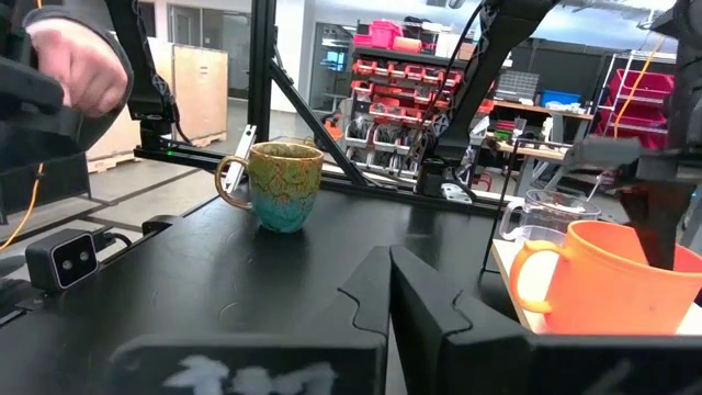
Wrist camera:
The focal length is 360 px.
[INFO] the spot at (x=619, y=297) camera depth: 24.0 centimeters
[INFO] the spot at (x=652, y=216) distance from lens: 24.9 centimeters
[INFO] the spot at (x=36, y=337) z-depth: 28.1 centimeters
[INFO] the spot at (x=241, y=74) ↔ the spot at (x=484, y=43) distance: 433.7 centimeters
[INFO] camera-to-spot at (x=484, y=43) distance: 51.0 centimeters
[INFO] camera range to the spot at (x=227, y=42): 433.2 centimeters
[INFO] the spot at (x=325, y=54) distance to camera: 490.4 centimeters
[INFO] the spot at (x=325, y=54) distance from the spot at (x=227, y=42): 129.6 centimeters
